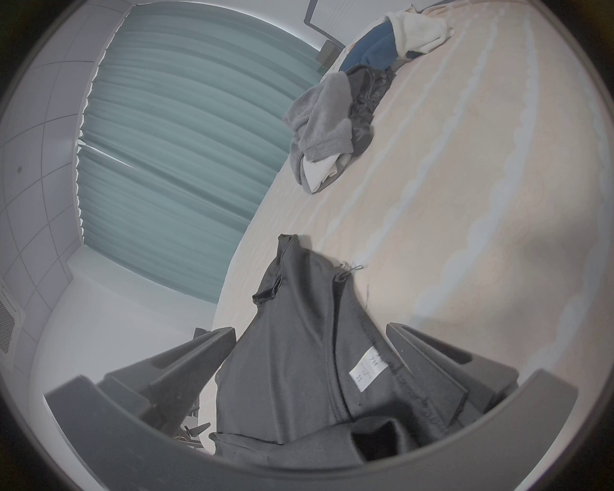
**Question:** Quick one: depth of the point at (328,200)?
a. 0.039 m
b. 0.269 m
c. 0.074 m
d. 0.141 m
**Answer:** b. 0.269 m

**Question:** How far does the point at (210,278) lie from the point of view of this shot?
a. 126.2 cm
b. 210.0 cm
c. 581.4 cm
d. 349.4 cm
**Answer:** b. 210.0 cm

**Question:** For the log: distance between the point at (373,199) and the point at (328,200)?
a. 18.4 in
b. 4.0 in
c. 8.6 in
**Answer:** b. 4.0 in

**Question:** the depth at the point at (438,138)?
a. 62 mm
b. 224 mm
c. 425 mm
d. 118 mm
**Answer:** d. 118 mm

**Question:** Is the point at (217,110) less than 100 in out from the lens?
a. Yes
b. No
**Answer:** a. Yes

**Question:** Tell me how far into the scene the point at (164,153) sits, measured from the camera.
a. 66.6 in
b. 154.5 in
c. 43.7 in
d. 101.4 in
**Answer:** c. 43.7 in

